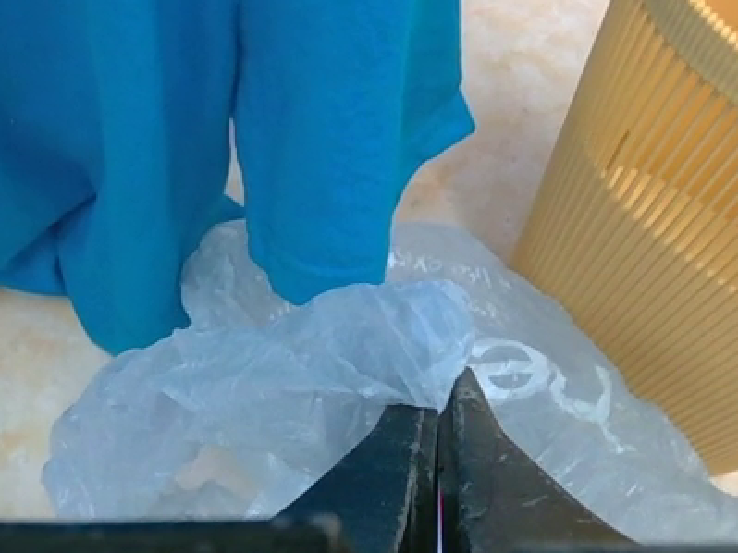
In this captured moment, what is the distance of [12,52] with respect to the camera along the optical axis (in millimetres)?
292

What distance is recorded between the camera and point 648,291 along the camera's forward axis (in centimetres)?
35.2

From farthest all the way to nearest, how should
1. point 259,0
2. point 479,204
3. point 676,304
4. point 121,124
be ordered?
point 479,204 > point 676,304 > point 121,124 > point 259,0

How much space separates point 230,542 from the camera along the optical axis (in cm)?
3.4

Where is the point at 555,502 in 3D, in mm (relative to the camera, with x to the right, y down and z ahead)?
(20, 24, 83)

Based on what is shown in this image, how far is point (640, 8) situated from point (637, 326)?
0.163 meters

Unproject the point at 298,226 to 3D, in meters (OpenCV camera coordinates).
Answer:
(-0.023, -0.017, 0.270)

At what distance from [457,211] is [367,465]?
18.42 inches

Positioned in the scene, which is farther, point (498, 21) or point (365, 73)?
point (498, 21)

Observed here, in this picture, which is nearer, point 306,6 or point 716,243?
point 306,6

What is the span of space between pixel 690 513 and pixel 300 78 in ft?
0.800

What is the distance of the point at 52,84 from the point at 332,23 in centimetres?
14.7

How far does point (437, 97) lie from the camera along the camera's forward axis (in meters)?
0.291

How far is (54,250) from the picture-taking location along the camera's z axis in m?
0.440

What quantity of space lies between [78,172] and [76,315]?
106 mm

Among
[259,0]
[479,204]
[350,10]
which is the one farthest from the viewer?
[479,204]

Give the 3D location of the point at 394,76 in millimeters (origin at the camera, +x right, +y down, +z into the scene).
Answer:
(8, -56, 224)

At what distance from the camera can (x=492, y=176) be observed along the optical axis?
22.56 inches

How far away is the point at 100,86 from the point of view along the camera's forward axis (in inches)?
9.86

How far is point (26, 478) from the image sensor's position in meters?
0.443

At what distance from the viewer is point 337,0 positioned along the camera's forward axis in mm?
210

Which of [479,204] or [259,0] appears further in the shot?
[479,204]

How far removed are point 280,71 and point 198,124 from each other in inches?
2.05
